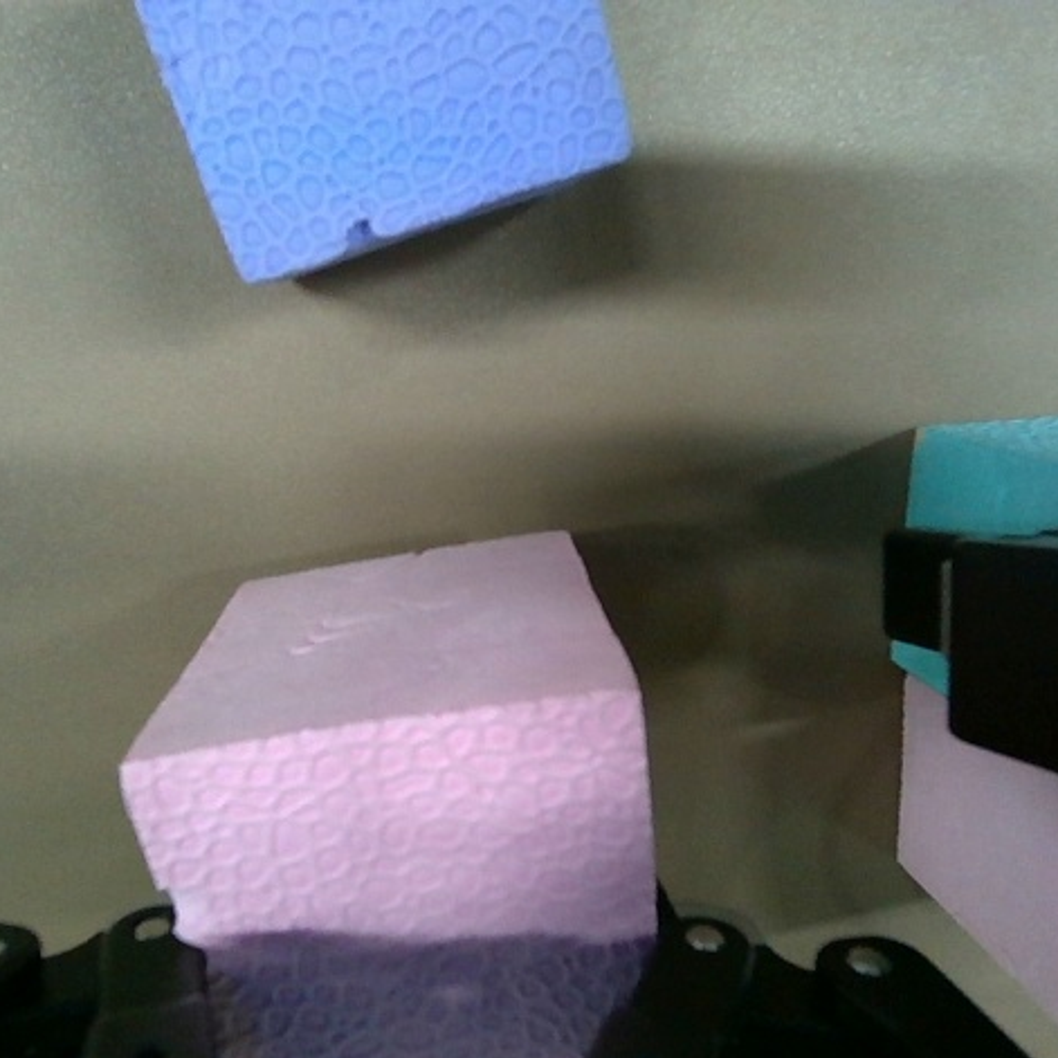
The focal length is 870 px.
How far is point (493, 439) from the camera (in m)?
0.191
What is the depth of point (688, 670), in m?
0.215
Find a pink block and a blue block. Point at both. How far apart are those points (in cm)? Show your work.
Pink block: pixel (396, 746), depth ~ 9.5 cm
Blue block: pixel (351, 124), depth ~ 11.4 cm
Offset across the image ~ 7.8 cm
Depth offset = 11.4 - 9.5 = 1.9 cm
Straight-line distance = sqrt(offset across the image**2 + depth offset**2) = sqrt(7.8**2 + 1.9**2) = 8.0 cm
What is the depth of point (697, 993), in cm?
10.0
